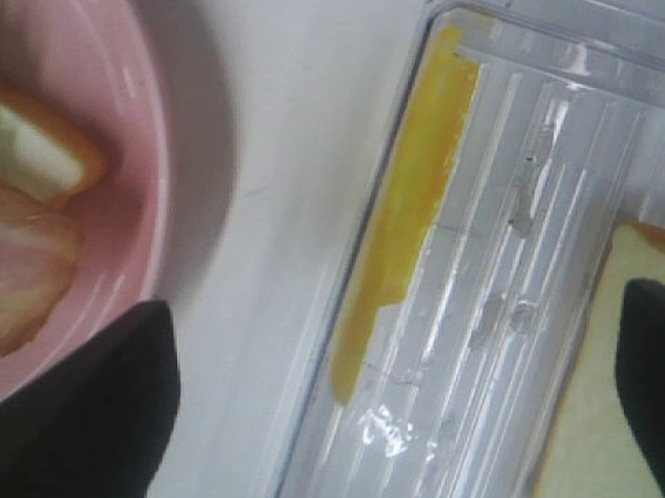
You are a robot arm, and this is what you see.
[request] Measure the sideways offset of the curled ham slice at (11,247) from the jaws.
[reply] The left/right gap between the gripper fingers and the curled ham slice at (11,247) measures 9.5 centimetres left.
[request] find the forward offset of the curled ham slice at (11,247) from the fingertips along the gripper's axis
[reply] The gripper's remaining advance to be level with the curled ham slice at (11,247) is 6.0 centimetres.
